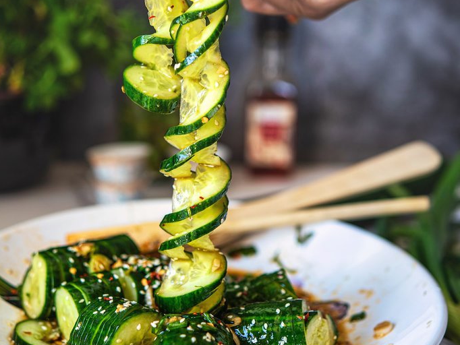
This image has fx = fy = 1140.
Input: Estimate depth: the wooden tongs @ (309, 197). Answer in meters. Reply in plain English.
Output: The range from the camera to the wooden tongs @ (309, 197) is 0.726 m.
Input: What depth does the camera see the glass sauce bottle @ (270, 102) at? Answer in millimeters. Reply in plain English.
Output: The estimated depth of the glass sauce bottle @ (270, 102) from the camera is 916 mm.
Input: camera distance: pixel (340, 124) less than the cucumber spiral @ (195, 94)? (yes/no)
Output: No
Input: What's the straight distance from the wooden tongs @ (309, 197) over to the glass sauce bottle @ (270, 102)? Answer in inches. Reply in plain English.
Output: The 3D distance between the wooden tongs @ (309, 197) and the glass sauce bottle @ (270, 102) comes to 7.9 in.
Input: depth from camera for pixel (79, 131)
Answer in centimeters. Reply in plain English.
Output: Along the camera's viewing axis, pixel (79, 131) is 102.4 cm out.
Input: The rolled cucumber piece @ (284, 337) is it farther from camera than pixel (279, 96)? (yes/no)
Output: No
